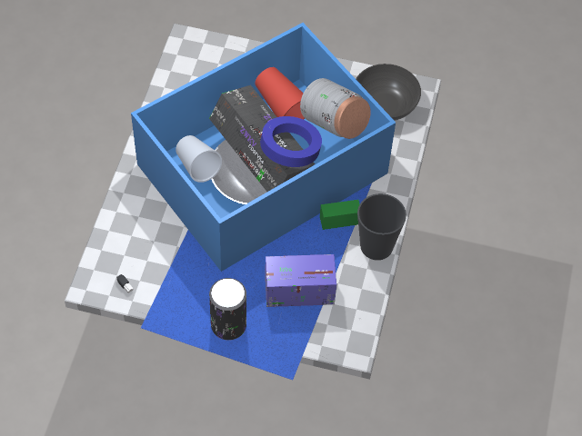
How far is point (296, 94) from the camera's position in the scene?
2541 mm

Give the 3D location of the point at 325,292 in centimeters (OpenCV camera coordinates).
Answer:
(6.3, 13.6, 241.5)

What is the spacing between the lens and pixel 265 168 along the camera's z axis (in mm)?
2502

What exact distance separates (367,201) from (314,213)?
0.454 feet

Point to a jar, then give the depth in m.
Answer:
(335, 108), 2.455 m

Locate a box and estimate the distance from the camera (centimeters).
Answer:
(245, 133), 251.5 centimeters

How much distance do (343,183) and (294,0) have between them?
4.960ft

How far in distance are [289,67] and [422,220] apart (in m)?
0.955

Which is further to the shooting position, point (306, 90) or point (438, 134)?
point (438, 134)

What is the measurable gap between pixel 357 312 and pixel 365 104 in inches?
15.35

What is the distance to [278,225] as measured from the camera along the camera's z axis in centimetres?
249.7

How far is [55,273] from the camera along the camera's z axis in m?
3.395

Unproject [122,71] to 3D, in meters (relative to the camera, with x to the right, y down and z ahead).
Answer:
(-0.483, -0.420, 3.761)

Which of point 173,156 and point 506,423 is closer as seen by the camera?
point 173,156

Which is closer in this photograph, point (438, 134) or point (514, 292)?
point (514, 292)

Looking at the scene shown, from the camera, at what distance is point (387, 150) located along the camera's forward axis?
2546 millimetres

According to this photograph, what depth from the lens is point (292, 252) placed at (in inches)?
99.11

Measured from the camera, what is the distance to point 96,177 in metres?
3.560

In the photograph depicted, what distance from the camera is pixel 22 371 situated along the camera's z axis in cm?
324.3
